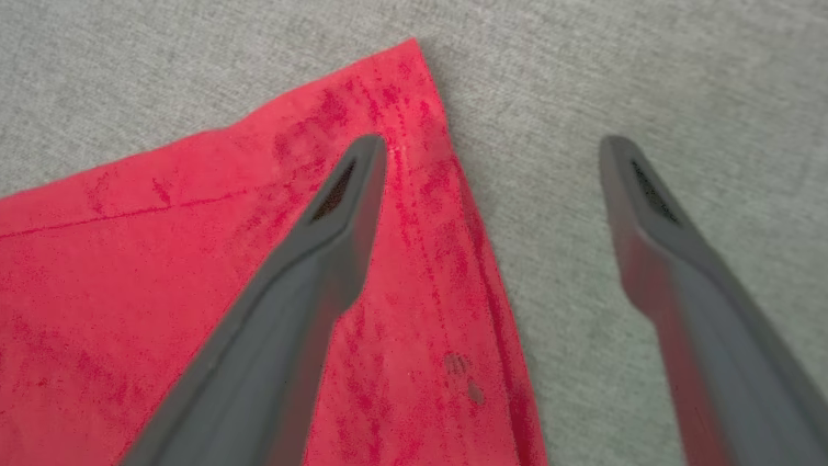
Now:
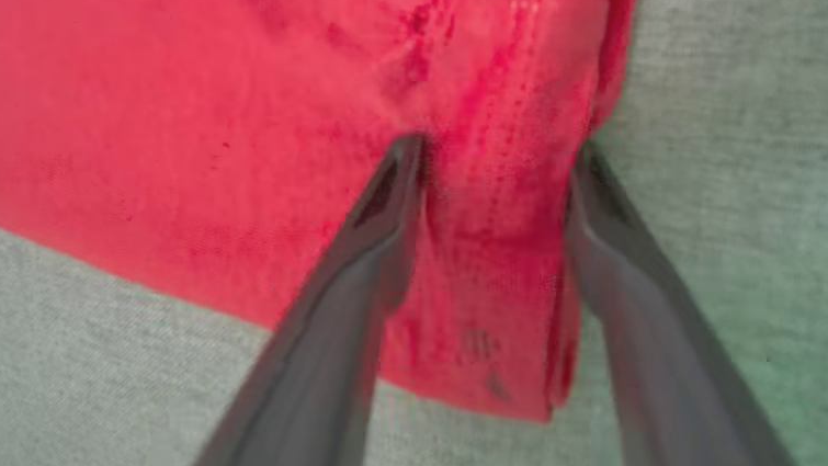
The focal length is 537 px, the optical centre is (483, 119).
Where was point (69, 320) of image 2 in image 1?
out of view
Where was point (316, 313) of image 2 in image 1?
on the gripper
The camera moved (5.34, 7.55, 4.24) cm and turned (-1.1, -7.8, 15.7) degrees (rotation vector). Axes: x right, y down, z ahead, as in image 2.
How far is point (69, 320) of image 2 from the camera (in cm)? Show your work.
Match in image 1: out of view, so can't triangulate
Depth: about 13.2 cm
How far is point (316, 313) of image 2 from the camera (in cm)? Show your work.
Match in image 1: it moves with the camera, so can't triangulate
Depth: about 7.0 cm
